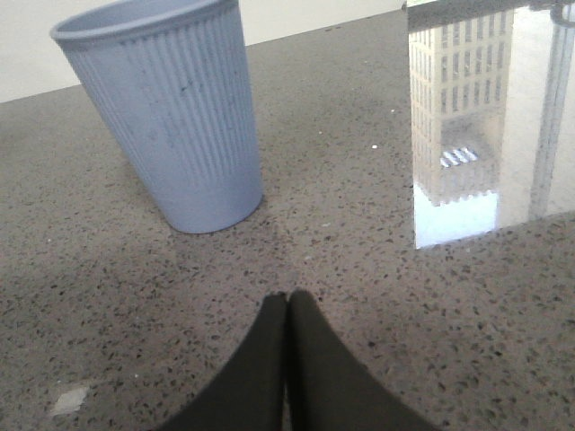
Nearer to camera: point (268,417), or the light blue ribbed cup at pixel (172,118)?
point (268,417)
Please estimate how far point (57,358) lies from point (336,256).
12.2 cm
